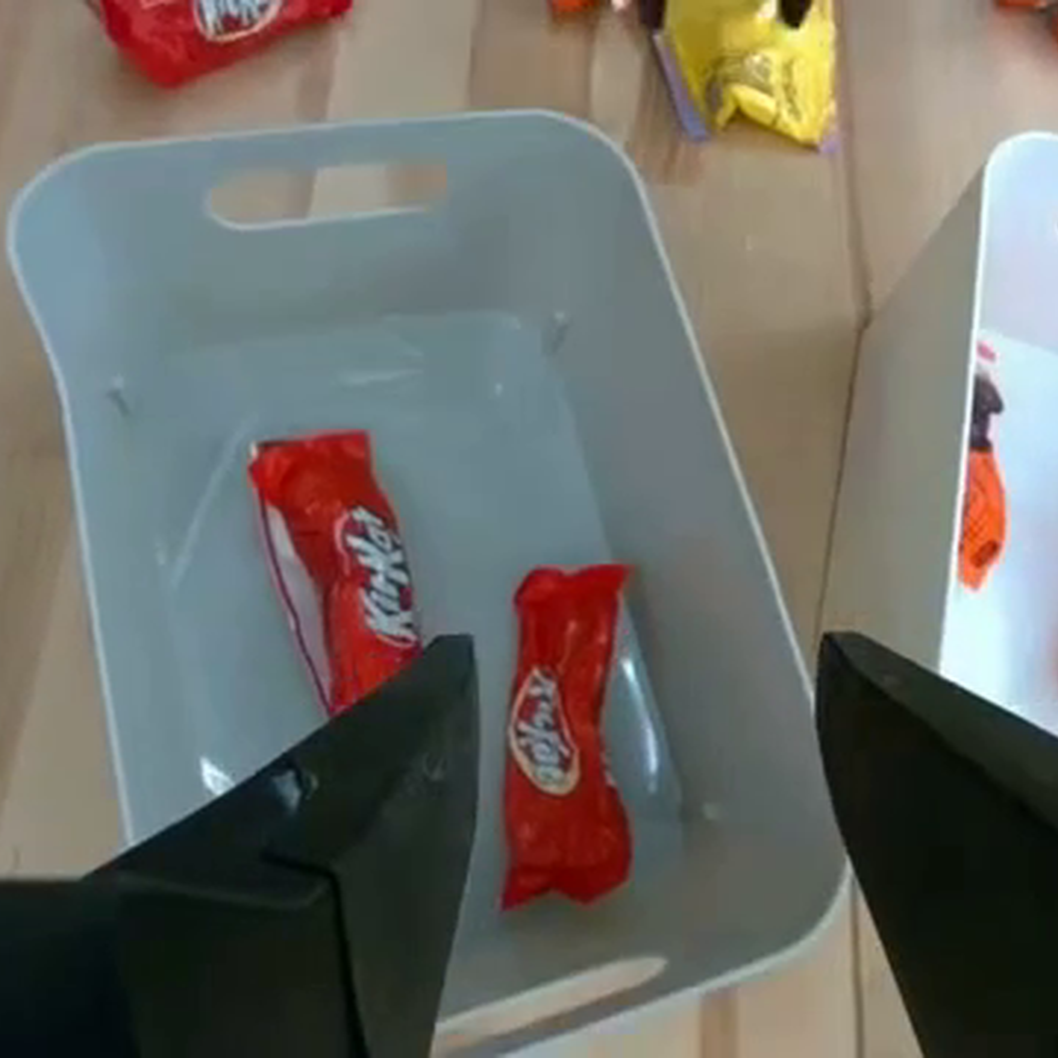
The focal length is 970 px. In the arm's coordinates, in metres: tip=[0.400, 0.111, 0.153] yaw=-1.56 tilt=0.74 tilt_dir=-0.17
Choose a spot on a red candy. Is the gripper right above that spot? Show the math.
Red candy: pixel (565, 818)
Spot straight below the gripper: (535, 797)
Gap right in the image ~ 0.008 m
Gap up in the image ~ -0.005 m
Image right, in the arm's axes = (cos(yaw), sin(yaw)) = (cos(-1.56), sin(-1.56)) = (0.011, -1.000)
Image up, in the arm's axes = (-sin(yaw), cos(yaw)) = (1.000, 0.011)
Move = gap right * image right + gap up * image up = 0.008 * (0.011, -1.000) + (-0.005) * (1.000, 0.011) = (-0.005, -0.008) m
Goal = tip + move = (0.400, 0.111) + (-0.005, -0.008) = (0.395, 0.103) m
Distance to move = sqrt((-0.005)**2 + (-0.008)**2) = 0.009 m
Lined up (within 0.02 m)? 0.009 < 0.02, so yes
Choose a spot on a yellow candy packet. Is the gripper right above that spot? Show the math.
Yellow candy packet: pixel (747, 63)
Spot straight below the gripper: (535, 797)
Gap right in the image ~ 0.070 m
Gap up in the image ~ 0.247 m
Image right, in the arm's axes = (cos(yaw), sin(yaw)) = (cos(-1.56), sin(-1.56)) = (0.011, -1.000)
Image up, in the arm's axes = (-sin(yaw), cos(yaw)) = (1.000, 0.011)
Move = gap right * image right + gap up * image up = 0.070 * (0.011, -1.000) + 0.247 * (1.000, 0.011) = (0.248, -0.067) m
Goal = tip + move = (0.400, 0.111) + (0.248, -0.067) = (0.648, 0.044) m
Distance to move = sqrt(0.248**2 + (-0.067)**2) = 0.257 m
Lined up (within 0.02 m)? 0.257 >= 0.02, so no
